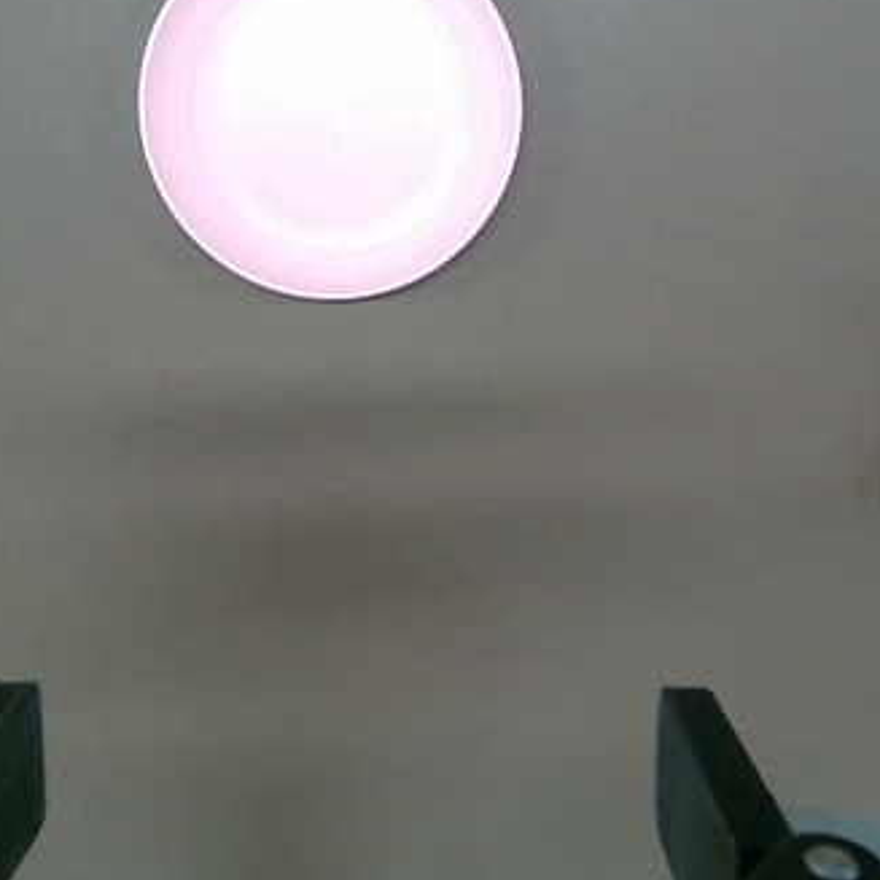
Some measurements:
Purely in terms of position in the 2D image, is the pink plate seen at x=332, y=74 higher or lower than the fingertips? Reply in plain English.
In the 2D image, the pink plate seen at x=332, y=74 appears higher than the fingertips.
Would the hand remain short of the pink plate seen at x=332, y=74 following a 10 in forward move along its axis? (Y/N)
Y
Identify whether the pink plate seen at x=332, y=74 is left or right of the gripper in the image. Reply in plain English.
To bring the tool in line with the pink plate seen at x=332, y=74, nudge it left.
